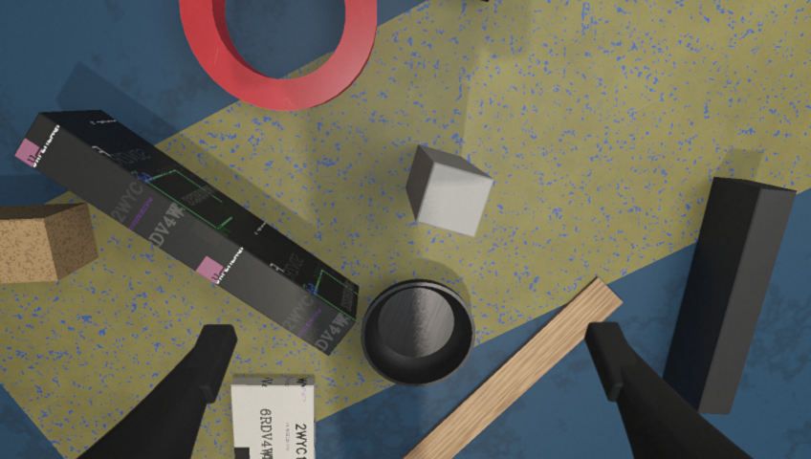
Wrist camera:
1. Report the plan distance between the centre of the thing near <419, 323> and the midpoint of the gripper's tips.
roughly 3.8 in
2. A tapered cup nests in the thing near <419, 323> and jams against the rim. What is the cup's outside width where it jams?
roughly 3.0 in
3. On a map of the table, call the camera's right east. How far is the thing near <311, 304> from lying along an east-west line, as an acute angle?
roughly 38°
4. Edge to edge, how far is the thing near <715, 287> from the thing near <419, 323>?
roughly 6.3 in
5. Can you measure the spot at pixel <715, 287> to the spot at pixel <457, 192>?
roughly 8.6 in
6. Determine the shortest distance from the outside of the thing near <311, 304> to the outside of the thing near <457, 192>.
roughly 3.0 in
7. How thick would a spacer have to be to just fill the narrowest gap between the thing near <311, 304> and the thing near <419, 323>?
roughly 0.4 in
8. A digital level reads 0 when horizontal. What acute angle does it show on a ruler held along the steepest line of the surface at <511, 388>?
roughly 0°
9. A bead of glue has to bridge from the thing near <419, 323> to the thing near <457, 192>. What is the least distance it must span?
roughly 2.1 in
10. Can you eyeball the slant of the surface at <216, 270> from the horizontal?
roughly 0°
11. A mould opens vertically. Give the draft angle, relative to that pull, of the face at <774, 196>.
roughly 90°
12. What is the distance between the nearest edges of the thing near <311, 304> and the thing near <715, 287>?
roughly 9.6 in
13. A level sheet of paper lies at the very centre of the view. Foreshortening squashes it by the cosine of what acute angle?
roughly 15°
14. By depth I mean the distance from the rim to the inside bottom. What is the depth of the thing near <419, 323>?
roughly 0.8 in
